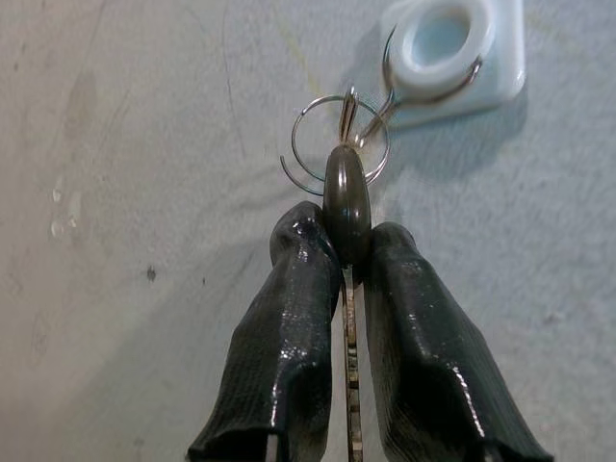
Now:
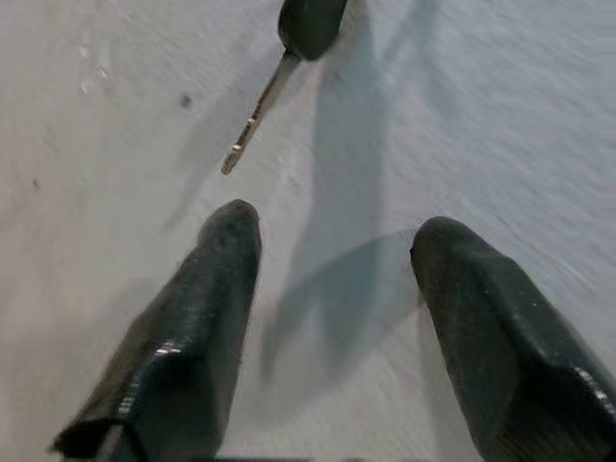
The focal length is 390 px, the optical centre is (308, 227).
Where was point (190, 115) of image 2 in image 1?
[154, 289]
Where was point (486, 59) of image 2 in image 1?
hidden
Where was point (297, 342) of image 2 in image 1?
out of view
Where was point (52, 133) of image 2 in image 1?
[17, 267]
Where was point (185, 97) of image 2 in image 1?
[150, 270]
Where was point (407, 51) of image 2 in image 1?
hidden
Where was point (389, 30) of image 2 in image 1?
hidden
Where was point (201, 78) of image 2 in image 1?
[166, 255]
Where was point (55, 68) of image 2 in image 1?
[26, 204]
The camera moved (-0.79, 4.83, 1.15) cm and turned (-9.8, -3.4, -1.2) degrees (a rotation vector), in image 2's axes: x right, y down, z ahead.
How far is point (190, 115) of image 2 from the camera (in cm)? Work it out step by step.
In image 1: (154, 289)
Lens distortion: small
With the camera's turn undone = (154, 289) rotated by (9.8, 3.4, 1.2) degrees = (181, 218)
Disparity in y = 218 − 115 = 103 px
Pixels from centre = 218 − 227 = -9 px
Depth = (focal length × move down − pixels from centre × move ahead) ÷ disparity = (390 × 4.83 − (-9) × 1.15) ÷ 103 = (1883.7 − (-10.35)) ÷ 103 = 1894.05 ÷ 103 = 18.4 cm
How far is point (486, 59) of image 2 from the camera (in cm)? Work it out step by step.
In image 1: hidden, so can't triangulate
Estimated depth ≈ 10.0 cm
